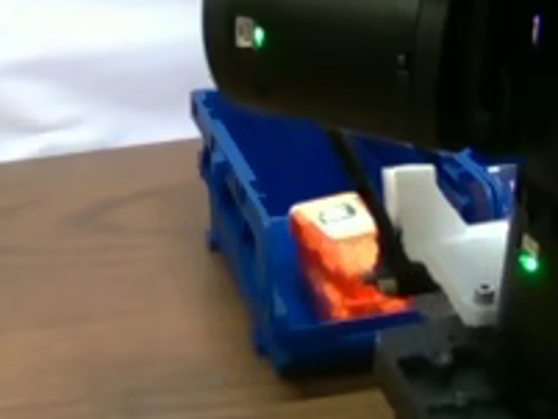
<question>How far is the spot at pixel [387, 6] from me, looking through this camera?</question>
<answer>About 187 mm</answer>
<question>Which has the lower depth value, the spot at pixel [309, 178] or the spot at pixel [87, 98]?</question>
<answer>The spot at pixel [309, 178]</answer>
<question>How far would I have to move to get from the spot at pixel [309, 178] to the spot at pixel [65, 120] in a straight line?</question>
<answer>About 188 mm</answer>
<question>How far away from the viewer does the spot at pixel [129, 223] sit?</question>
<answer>About 527 mm</answer>
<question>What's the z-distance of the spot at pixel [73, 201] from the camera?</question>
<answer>About 550 mm</answer>
